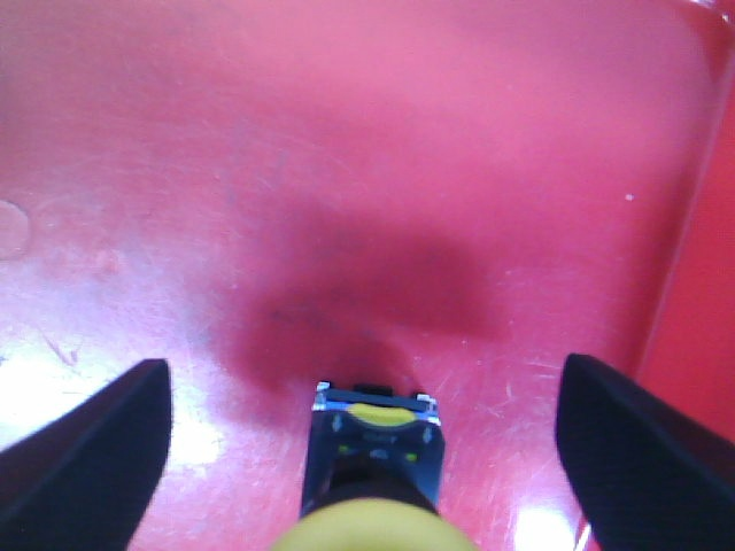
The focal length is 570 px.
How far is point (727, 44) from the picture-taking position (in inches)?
6.14

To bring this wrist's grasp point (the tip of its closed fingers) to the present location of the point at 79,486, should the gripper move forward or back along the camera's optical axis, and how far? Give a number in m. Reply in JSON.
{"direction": "back", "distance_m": 0.044}

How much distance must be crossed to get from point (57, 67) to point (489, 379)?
144mm

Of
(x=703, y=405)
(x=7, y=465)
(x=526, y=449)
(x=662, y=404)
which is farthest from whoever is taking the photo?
(x=526, y=449)

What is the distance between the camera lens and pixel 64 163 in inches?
6.02

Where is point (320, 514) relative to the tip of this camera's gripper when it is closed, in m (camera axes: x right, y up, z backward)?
(-0.007, -0.008, 0.037)

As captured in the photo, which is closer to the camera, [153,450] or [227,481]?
[153,450]

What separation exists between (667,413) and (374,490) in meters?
0.052

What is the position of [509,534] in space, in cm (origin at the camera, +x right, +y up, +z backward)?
(4.0, -7.9, -16.2)

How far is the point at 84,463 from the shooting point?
7.9 cm

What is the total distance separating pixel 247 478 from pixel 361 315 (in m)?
0.055

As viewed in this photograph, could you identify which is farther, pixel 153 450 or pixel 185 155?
pixel 185 155

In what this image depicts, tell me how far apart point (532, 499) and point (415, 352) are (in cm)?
5.4

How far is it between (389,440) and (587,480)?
0.153 feet

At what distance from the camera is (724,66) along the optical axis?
0.514 feet

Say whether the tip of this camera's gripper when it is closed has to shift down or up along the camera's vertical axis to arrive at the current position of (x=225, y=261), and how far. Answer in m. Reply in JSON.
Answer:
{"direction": "up", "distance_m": 0.029}

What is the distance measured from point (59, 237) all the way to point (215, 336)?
4.9cm

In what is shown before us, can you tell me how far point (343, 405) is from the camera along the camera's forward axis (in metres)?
0.142

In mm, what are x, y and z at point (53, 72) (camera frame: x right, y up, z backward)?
(-83, 49, -152)

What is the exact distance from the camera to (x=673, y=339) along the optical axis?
15.3 centimetres

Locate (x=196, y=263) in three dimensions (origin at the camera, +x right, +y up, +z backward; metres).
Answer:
(-0.046, -0.002, -0.155)

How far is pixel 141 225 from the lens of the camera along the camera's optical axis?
0.154 m

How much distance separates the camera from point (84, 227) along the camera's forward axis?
15.4 centimetres

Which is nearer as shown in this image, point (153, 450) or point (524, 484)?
point (153, 450)

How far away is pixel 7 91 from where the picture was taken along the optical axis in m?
0.152

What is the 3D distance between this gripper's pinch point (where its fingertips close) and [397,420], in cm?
2.1

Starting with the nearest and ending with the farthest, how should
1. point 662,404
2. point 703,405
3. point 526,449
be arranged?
1. point 662,404
2. point 703,405
3. point 526,449
